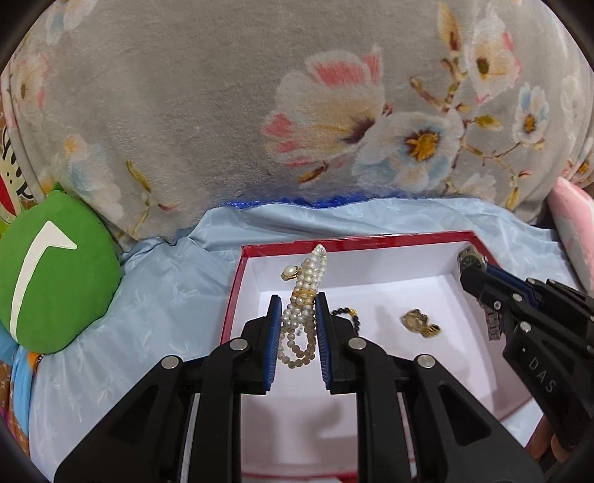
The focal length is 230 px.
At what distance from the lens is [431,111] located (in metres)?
0.268

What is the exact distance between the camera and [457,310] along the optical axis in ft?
0.862

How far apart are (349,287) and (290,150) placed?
218 millimetres

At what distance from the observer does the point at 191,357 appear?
0.799 feet

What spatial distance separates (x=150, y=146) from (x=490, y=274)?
0.411 m

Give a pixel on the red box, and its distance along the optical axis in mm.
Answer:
(356,239), 269 mm

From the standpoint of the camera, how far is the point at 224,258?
35.2 cm

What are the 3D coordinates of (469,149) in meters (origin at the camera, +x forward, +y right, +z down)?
(0.320, 0.332, -0.177)

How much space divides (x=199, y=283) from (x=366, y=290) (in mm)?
249

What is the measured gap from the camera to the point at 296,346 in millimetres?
115

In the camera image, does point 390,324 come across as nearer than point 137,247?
Yes

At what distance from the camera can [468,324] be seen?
241mm

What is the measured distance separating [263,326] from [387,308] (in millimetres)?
246

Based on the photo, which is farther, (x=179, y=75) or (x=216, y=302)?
(x=216, y=302)

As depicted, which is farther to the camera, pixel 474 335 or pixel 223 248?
pixel 223 248

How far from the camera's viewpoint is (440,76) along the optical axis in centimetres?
21.9

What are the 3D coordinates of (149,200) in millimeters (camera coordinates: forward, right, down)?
(340, -260, -72)

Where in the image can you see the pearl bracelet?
(303, 316)

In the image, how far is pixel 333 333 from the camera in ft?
0.275
